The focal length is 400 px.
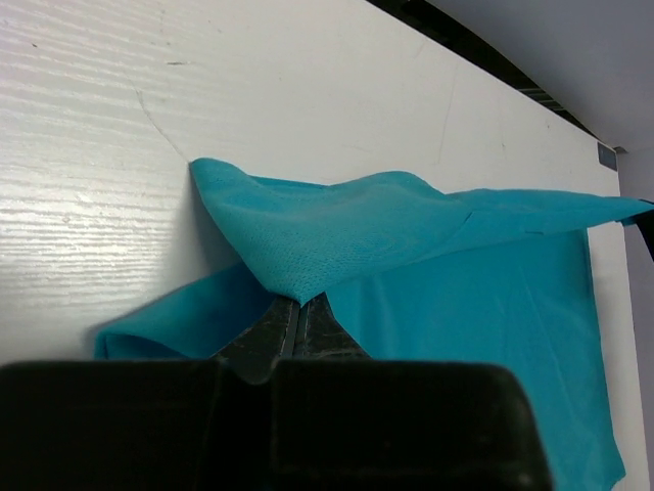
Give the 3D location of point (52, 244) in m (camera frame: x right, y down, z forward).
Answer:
(-0.094, -0.002, 0.140)

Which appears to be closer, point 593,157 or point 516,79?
point 516,79

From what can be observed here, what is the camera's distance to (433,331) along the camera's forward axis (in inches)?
11.10

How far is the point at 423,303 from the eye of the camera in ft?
0.91

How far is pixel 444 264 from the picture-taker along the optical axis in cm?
29.9

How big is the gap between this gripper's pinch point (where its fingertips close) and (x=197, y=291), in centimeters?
5.1

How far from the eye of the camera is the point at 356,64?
0.25 metres

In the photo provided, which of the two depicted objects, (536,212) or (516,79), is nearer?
(536,212)

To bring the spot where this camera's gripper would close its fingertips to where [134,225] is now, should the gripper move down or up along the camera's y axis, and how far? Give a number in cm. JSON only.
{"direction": "up", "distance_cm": 2.6}

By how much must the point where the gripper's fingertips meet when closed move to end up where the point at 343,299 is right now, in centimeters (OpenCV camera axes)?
(1.9, 1.1, 7.8)

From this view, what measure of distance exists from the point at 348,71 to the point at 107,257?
0.18 m

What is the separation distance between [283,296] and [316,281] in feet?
0.06

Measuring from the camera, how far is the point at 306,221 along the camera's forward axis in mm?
176

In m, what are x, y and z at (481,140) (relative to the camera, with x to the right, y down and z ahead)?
(0.145, -0.097, 0.356)

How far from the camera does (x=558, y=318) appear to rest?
44.1cm

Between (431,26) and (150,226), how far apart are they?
31.0 centimetres

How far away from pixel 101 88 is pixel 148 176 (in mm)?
37

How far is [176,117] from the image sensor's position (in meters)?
0.17

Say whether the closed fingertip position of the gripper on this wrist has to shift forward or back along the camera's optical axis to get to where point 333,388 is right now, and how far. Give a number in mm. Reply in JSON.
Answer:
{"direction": "back", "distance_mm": 116}

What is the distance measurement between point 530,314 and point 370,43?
0.968 feet

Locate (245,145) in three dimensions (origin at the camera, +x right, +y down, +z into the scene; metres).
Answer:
(-0.036, -0.050, 0.196)

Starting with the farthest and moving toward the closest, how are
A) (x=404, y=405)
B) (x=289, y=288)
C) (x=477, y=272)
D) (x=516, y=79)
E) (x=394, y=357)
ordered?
(x=516, y=79)
(x=477, y=272)
(x=394, y=357)
(x=289, y=288)
(x=404, y=405)

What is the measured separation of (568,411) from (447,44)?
40.6 cm

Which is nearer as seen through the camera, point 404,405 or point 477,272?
point 404,405

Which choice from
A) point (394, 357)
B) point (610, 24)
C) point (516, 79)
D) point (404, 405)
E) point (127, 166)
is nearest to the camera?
point (404, 405)

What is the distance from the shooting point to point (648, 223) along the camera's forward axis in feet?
1.43

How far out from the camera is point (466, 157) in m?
0.34
